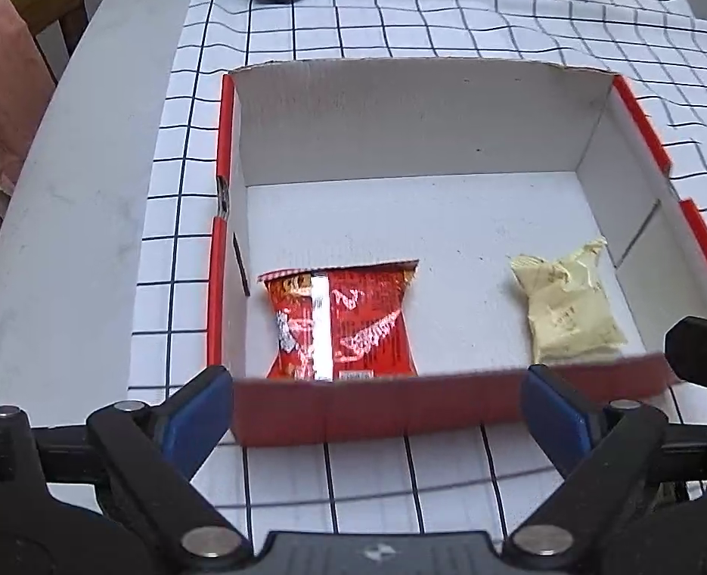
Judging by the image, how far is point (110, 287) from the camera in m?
0.376

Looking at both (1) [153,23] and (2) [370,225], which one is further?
(1) [153,23]

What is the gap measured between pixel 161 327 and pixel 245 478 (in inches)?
4.54

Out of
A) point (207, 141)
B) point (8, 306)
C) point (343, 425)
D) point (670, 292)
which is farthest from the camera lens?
point (207, 141)

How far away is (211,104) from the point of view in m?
0.472

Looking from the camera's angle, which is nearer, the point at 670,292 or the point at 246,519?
the point at 246,519

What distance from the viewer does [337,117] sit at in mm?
382

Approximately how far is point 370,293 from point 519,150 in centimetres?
18.2

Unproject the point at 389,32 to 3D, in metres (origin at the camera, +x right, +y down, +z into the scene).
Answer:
(0.036, -0.266, 0.550)

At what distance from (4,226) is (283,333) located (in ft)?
0.870

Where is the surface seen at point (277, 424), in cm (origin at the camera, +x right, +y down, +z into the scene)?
(-3.8, 6.9, 28.1)

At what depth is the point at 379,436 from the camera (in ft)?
1.060

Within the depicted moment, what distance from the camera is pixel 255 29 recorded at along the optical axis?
544 mm

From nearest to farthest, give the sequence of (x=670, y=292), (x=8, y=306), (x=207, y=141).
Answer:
(x=670, y=292)
(x=8, y=306)
(x=207, y=141)

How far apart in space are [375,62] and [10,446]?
32.8 cm

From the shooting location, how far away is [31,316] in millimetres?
359

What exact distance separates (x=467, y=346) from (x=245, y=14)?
43.1 centimetres

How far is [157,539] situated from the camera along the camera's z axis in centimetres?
6.4

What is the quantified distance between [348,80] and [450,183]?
124 mm

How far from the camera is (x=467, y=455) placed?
0.324 metres

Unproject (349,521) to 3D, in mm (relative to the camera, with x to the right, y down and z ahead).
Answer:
(-3, 133, 301)

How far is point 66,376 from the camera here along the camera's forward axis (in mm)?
338
